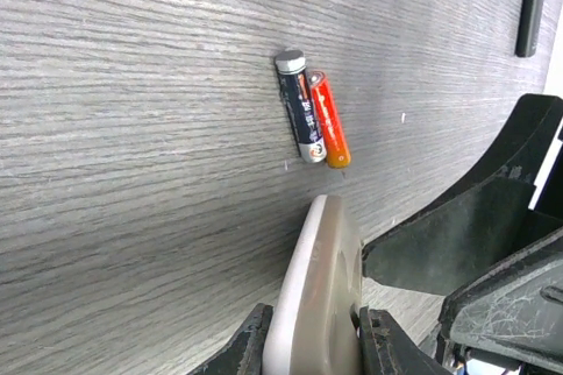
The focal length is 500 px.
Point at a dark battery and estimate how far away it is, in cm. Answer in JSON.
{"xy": [290, 61], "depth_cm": 16.8}
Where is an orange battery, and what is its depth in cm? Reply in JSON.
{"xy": [337, 149], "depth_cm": 20.8}
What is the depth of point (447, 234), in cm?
21.3
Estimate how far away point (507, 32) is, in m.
0.45
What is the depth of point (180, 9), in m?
0.13
